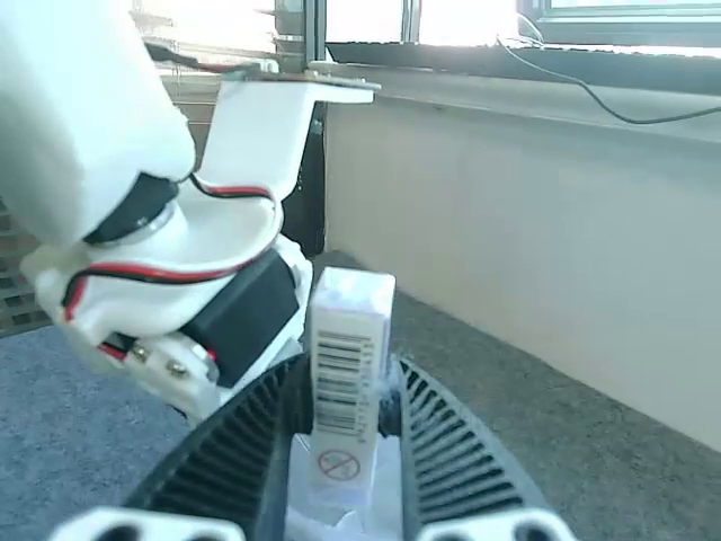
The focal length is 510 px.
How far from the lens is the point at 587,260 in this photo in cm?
46.7

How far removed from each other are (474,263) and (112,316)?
48.6 centimetres

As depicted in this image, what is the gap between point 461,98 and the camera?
1.607ft

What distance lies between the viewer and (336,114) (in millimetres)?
676

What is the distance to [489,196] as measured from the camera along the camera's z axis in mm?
528

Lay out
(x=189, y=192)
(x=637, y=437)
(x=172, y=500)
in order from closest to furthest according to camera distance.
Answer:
(x=172, y=500) → (x=189, y=192) → (x=637, y=437)

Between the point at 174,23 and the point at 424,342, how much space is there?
0.487 meters

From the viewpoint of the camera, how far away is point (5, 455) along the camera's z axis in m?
0.383

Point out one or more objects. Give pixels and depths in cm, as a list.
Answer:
- small white box (350, 339): 10.7 cm

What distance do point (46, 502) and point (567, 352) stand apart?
1.480 feet

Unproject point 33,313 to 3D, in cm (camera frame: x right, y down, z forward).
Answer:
(-41.3, 5.2, 61.9)

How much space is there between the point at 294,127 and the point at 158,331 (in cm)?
6.5

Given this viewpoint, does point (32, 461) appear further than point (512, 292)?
No

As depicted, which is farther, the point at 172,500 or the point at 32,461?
the point at 32,461

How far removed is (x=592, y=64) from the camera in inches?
15.48

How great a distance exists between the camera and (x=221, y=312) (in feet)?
0.370

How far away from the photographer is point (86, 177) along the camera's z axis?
89mm

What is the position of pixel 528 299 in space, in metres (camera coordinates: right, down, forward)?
(0.160, 0.029, 0.523)
